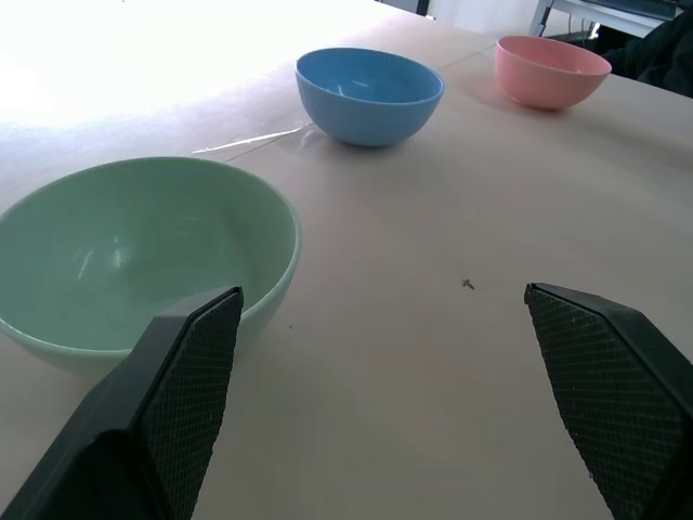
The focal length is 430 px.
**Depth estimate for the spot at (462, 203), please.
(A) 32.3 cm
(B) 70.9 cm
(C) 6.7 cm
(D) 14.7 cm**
A

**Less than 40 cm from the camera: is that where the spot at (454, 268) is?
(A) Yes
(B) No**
A

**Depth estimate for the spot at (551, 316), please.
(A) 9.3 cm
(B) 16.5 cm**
A

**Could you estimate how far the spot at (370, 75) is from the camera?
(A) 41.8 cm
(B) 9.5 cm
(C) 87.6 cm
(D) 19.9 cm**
A

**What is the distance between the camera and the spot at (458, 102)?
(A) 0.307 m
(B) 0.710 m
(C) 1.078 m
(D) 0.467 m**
D

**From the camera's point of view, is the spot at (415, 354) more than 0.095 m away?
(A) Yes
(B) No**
A

